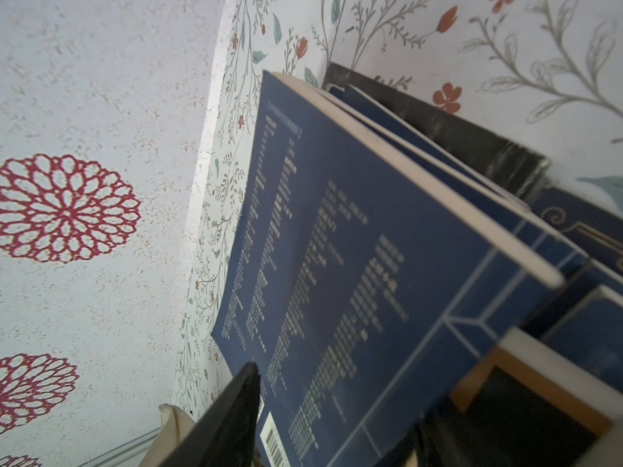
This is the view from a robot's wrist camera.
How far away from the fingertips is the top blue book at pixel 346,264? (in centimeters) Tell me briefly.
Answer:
Estimated at 4.0 centimetres.
